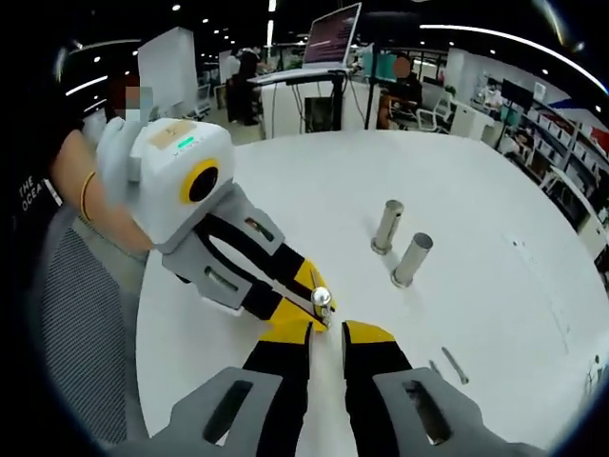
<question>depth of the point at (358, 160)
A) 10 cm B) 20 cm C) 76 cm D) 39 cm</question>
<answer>D) 39 cm</answer>
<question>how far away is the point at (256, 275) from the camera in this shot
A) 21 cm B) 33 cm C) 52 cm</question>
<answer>A) 21 cm</answer>
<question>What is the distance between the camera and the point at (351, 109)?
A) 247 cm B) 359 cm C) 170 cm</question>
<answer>C) 170 cm</answer>
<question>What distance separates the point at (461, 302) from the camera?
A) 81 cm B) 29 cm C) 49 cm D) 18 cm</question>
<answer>D) 18 cm</answer>
